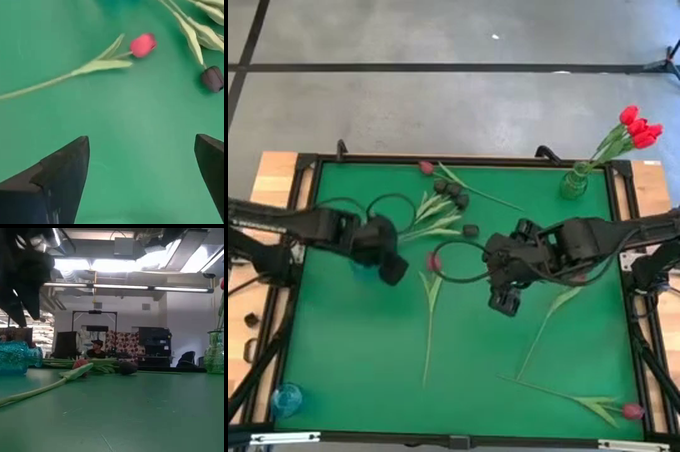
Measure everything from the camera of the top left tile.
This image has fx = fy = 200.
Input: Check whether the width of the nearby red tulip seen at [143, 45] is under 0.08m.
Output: Yep
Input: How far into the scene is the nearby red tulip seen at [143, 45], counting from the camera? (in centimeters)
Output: Approximately 34.2cm
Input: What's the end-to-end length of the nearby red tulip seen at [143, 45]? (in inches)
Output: Approximately 1.8in
